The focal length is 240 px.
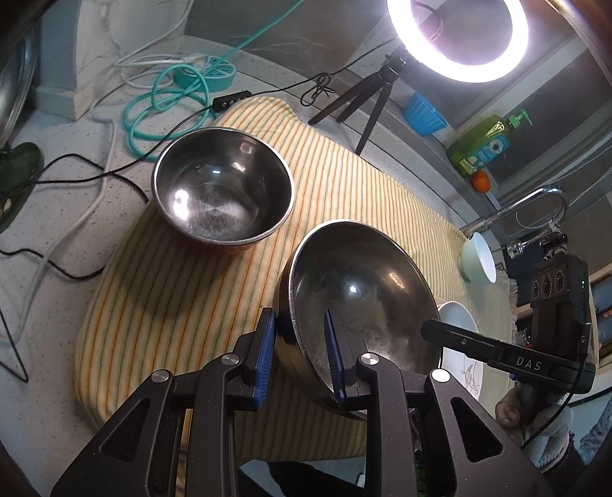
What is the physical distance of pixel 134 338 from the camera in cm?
13.4

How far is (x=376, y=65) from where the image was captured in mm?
413

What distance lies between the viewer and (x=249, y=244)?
154 mm

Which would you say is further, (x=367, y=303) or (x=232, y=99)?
(x=232, y=99)

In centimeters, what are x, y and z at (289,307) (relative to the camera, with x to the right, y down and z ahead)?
(-0.6, 2.6, 10.9)

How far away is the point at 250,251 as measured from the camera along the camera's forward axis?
209 millimetres

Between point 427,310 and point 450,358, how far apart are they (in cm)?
15.0

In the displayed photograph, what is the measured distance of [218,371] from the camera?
7.1cm

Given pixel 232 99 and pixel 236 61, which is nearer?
pixel 232 99

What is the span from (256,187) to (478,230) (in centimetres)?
51.6

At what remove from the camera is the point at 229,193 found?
0.198 m

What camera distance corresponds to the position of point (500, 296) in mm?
493

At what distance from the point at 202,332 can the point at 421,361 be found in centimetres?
17.8

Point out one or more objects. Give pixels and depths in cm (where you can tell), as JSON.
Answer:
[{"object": "speckled grey desk", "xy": [57, 213]}, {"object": "lit ring light", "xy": [457, 36]}, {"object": "black tripod", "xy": [363, 99], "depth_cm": 36.4}, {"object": "dark window", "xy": [574, 88]}, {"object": "chrome tap", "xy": [520, 202]}, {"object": "yellow striped cloth", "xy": [183, 290], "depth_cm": 16.9}]

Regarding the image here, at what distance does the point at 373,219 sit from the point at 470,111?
1.793 ft

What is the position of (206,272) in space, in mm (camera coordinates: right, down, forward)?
(-79, 15, 183)

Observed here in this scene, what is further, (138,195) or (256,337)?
(138,195)

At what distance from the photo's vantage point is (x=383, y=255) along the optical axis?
0.186 meters
